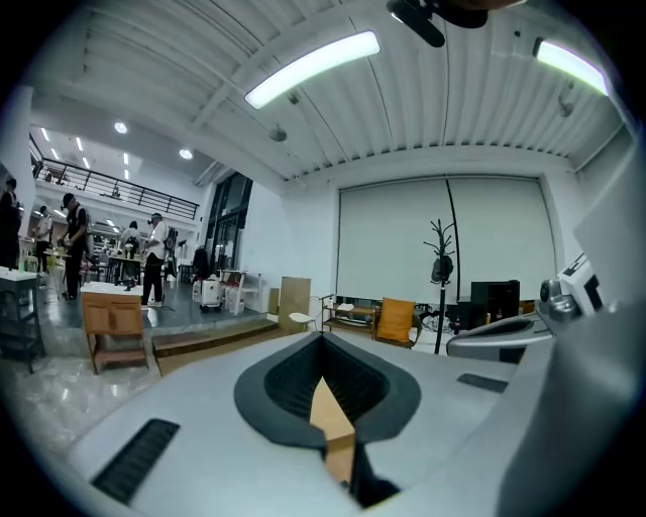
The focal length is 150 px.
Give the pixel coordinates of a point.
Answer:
(323, 338)

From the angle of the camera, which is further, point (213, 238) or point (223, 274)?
point (213, 238)

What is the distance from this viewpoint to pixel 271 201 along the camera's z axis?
3.20 meters

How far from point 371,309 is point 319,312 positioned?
84.5cm

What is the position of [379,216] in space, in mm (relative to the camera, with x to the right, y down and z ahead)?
(902, -636, 2260)

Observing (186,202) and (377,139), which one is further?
(186,202)

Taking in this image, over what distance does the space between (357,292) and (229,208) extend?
472.3 cm

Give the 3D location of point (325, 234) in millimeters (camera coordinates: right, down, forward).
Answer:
(71, -363, 2436)

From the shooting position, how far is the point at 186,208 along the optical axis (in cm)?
441.9

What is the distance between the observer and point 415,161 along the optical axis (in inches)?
69.41

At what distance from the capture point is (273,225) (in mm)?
3055

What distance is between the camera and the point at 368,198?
2.37 metres

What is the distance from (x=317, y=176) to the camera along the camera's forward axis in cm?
255.3

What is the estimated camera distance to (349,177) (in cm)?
234.0

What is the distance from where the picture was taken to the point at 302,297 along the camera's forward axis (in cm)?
245.8

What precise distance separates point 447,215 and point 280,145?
2.65 metres

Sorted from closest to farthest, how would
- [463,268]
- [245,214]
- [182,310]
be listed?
[463,268]
[182,310]
[245,214]

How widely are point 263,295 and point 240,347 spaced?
1290 millimetres
